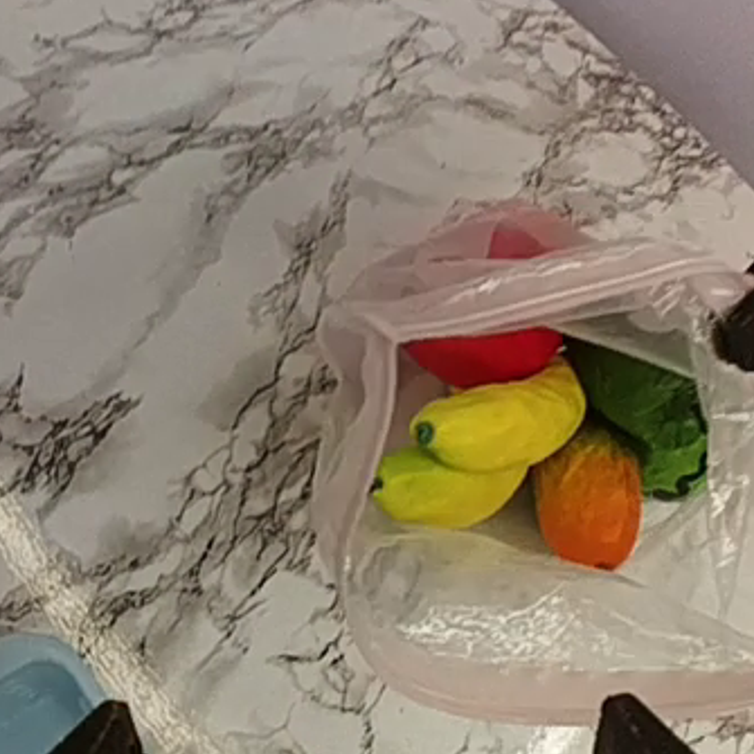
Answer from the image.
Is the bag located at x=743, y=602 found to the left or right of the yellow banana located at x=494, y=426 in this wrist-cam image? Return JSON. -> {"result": "right"}
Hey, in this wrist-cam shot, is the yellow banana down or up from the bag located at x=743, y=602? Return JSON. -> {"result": "up"}
